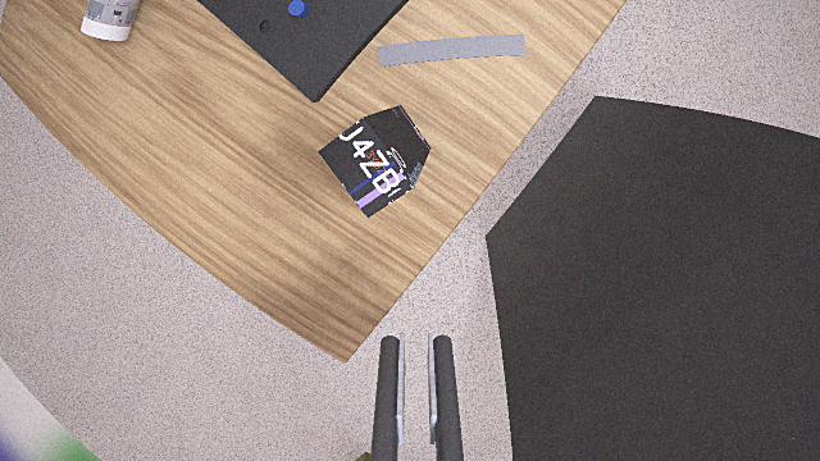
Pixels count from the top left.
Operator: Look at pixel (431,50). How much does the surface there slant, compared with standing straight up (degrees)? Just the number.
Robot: 90
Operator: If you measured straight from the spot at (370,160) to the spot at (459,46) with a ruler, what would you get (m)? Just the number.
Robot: 0.15
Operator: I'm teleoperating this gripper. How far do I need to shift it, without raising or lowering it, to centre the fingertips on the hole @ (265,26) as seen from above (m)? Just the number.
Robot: 0.20
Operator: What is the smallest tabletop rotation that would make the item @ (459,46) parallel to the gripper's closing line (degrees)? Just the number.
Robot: 5
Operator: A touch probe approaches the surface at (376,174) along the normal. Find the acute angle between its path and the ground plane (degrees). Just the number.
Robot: 90
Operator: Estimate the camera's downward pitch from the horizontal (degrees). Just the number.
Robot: 68
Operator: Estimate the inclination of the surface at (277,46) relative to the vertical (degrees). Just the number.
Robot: 90
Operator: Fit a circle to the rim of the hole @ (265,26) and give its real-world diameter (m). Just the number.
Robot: 0.01
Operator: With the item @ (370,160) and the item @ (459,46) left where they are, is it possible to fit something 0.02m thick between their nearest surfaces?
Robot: Yes.
